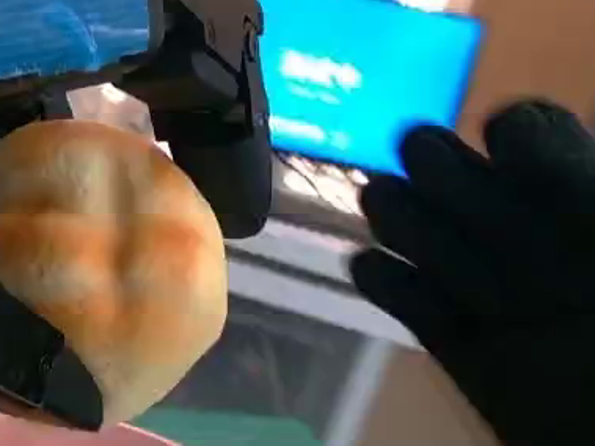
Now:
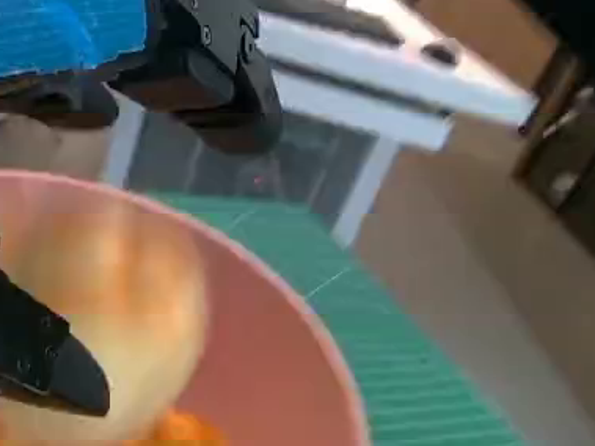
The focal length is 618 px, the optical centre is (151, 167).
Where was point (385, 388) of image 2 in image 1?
out of view
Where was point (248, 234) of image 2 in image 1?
out of view
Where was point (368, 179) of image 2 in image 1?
[362, 379]
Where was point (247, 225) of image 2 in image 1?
out of view
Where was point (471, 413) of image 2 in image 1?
out of view
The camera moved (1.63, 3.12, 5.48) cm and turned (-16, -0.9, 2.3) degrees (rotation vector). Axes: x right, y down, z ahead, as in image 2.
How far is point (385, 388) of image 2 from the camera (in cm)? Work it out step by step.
In image 1: out of view, so can't triangulate
Depth ≈ 34.5 cm
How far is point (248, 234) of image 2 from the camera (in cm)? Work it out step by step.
In image 1: out of view, so can't triangulate
Depth ≈ 46.3 cm
